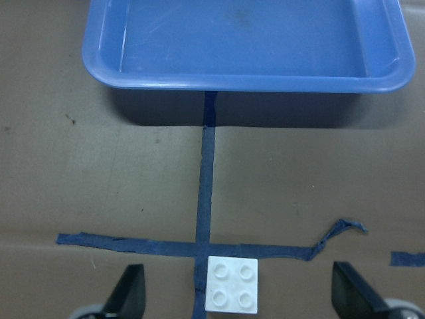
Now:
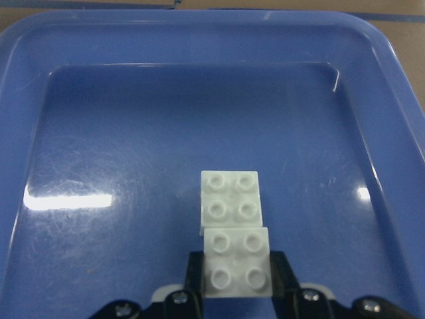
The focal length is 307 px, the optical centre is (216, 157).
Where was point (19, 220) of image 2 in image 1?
out of view
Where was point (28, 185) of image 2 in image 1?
out of view
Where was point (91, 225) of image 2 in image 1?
out of view
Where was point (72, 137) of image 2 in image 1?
out of view
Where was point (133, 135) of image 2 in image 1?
out of view
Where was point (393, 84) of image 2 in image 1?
out of view
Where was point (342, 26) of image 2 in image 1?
out of view
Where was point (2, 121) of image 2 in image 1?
out of view
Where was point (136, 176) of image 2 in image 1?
out of view
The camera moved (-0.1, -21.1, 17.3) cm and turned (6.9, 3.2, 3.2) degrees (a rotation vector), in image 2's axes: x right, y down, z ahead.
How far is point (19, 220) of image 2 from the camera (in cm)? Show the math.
In image 1: out of view, so can't triangulate
Estimated depth: about 17.2 cm
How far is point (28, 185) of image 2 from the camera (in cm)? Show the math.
In image 1: out of view, so can't triangulate
Estimated depth: about 18.1 cm
